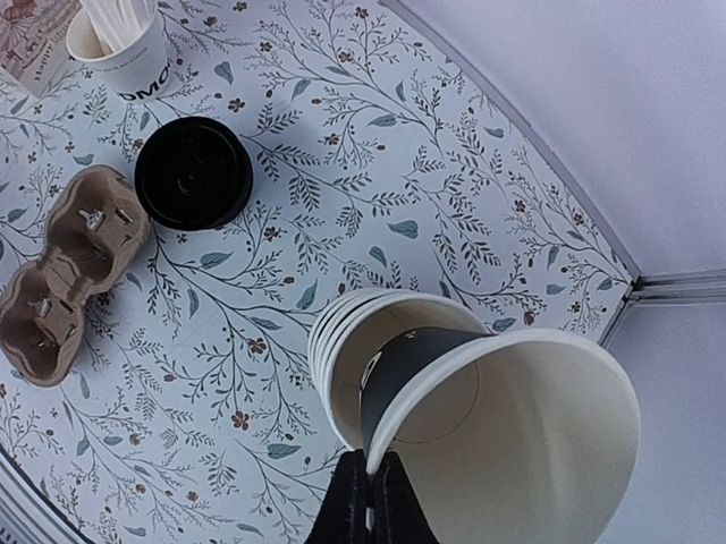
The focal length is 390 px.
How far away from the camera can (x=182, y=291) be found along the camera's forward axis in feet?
1.101

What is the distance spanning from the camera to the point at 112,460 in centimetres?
30.4

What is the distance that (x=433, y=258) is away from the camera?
0.387 m

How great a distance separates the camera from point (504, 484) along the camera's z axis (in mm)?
131

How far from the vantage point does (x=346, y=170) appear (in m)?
0.376

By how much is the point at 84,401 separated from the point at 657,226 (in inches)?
26.79

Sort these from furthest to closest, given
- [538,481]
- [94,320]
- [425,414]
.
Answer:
[94,320] → [425,414] → [538,481]

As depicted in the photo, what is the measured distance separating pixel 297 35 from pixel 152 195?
0.254 metres

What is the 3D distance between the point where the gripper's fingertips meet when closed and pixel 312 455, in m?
0.289

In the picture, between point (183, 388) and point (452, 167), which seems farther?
point (452, 167)

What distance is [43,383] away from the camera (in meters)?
0.259

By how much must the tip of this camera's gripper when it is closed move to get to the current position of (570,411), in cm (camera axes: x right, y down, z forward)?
(7.1, -0.2, 2.4)

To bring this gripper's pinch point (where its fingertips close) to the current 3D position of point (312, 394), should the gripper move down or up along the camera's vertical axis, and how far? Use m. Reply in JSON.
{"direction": "down", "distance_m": 0.067}

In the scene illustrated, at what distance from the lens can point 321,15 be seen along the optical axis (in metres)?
0.387

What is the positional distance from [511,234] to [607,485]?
34.1 cm

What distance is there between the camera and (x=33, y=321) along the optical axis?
29.5 centimetres

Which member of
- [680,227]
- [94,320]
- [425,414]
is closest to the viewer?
[425,414]

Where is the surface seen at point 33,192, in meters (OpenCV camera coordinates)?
(-0.360, -0.084, 0.307)

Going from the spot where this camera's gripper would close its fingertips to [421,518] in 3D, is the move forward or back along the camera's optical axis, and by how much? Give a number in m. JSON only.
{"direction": "back", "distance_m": 0.031}

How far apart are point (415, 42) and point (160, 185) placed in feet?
1.091

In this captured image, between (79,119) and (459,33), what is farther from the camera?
(459,33)

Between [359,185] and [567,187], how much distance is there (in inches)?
10.50

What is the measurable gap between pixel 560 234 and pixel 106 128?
53.0 centimetres

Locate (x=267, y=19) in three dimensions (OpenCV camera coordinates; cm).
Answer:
(-11.3, -28.8, 37.3)

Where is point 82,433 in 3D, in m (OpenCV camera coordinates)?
(-0.291, 0.169, 0.300)

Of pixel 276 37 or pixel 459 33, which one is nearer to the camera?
pixel 276 37

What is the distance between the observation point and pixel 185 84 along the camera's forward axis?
35.0 centimetres
